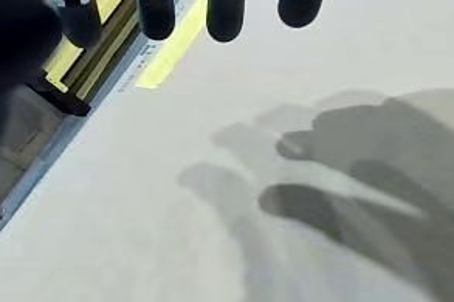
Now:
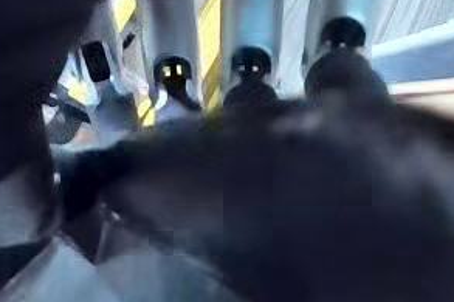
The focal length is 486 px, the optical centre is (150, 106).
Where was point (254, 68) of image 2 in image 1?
moved
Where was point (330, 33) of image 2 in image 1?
moved
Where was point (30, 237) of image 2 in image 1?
on the gripper
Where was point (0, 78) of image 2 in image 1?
on the gripper
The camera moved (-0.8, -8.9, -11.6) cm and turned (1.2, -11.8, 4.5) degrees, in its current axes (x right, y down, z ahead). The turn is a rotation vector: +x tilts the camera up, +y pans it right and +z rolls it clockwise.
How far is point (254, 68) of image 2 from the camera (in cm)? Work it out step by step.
In image 1: it moved, so can't triangulate
Depth by eye ~ 13.6 cm
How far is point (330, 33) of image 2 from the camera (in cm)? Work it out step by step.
In image 1: it moved, so can't triangulate
Depth by eye ~ 12.3 cm
